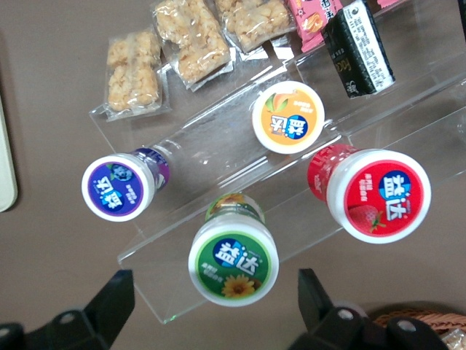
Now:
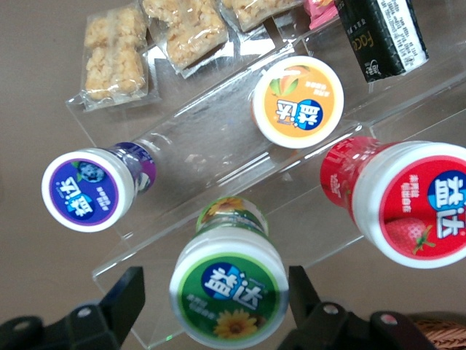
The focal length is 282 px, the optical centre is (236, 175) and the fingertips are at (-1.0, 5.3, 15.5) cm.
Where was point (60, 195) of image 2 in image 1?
[96, 191]
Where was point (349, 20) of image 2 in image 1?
[332, 47]
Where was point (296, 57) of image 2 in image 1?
[286, 83]
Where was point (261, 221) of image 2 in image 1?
[258, 212]
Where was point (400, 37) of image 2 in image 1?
[371, 64]
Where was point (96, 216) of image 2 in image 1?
[125, 209]
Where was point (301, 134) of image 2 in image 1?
[290, 142]
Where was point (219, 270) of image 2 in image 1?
[226, 244]
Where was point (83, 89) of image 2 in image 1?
[106, 102]
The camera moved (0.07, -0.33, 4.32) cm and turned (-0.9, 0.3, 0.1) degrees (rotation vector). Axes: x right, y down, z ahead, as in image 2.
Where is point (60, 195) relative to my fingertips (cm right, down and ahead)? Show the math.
Match in image 1: (96, 191)
Lens distortion: small
Without the rotation = (96, 191) rotated by (0.9, -0.3, -0.1) degrees = (94, 187)
Parallax in x = 94 - 60 = 34 px
Pixels from centre = 94 - 236 = -142 px
Depth = (focal length * move right - pixels from centre * move ahead) / parallax = (282 * 0.07 - (-142) * 4.32) / 34 = (19.74 - (-613.44)) / 34 = 633.18 / 34 = 18.6 cm
Right of the camera ~ -11.8 cm
Down from the camera ~ 1.4 cm
Offset = (right, down, depth) - fingertips = (-11.8, 1.4, 18.6) - (-1.0, 5.3, 15.5) = (-10.8, -3.9, 3.1) cm
Between the fingers? no
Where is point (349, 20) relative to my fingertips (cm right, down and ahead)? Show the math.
Match in image 1: (332, 47)
Lens distortion: small
Without the rotation = (332, 47) rotated by (0.9, -0.3, -0.1) degrees = (331, 42)
Parallax in y = 42 - 20 = 22 px
Pixels from centre = 42 - 175 = -133 px
Depth = (focal length * move down - pixels from centre * move ahead) / parallax = (282 * (-0.33) - (-133) * 4.32) / 22 = (-93.06 - (-574.56)) / 22 = 481.5 / 22 = 21.9 cm
Right of the camera ~ 9.0 cm
Down from the camera ~ -12.2 cm
Offset = (right, down, depth) - fingertips = (9.0, -12.2, 21.9) - (-1.0, 5.3, 15.5) = (10.0, -17.5, 6.4) cm
Between the fingers? no
